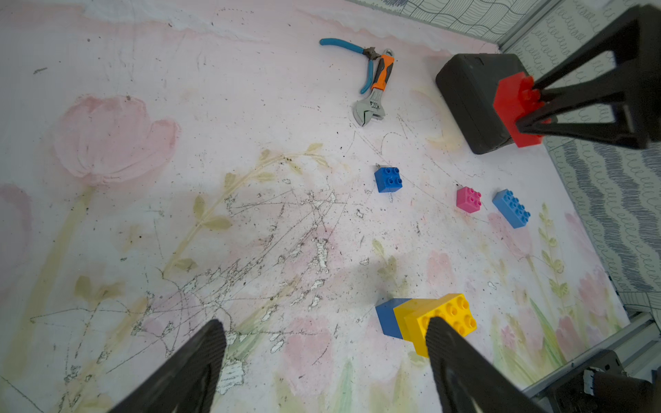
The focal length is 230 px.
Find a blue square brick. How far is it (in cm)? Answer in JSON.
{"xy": [389, 181], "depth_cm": 34.4}
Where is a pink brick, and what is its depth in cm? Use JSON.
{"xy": [469, 202], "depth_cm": 39.1}
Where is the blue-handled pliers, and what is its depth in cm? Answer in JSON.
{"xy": [327, 42], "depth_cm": 41.8}
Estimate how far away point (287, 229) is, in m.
0.290
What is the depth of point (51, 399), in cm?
18.1
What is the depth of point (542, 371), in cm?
35.6
